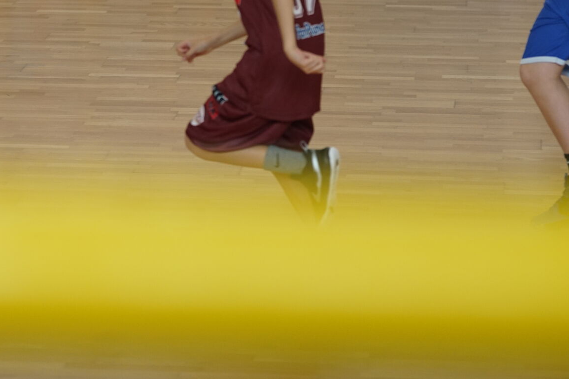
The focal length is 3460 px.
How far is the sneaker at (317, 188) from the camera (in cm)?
965.0
